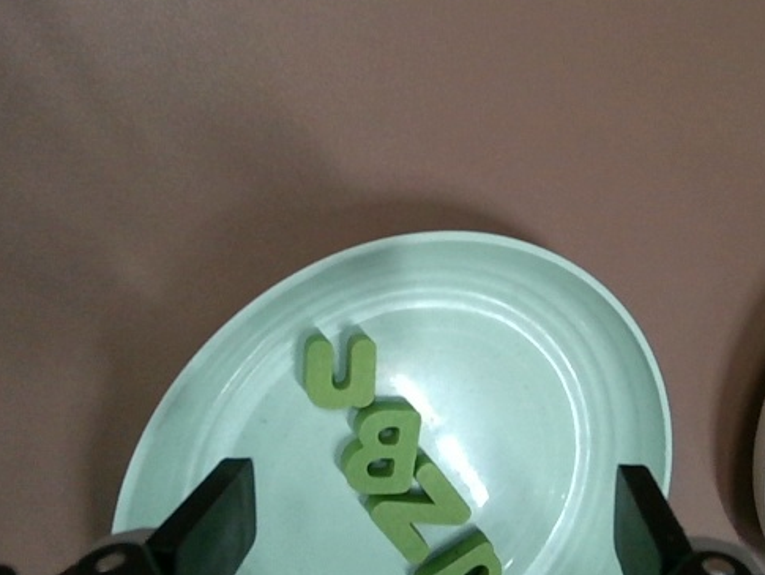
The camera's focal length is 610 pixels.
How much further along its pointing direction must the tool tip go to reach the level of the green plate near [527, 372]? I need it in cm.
Approx. 7.6 centimeters
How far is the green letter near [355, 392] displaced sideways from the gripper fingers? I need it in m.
0.030 meters left
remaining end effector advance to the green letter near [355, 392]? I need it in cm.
Approx. 4.3 centimeters
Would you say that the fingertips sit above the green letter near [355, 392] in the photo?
No
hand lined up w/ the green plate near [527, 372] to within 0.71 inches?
No
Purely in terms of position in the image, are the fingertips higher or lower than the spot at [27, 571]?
Higher
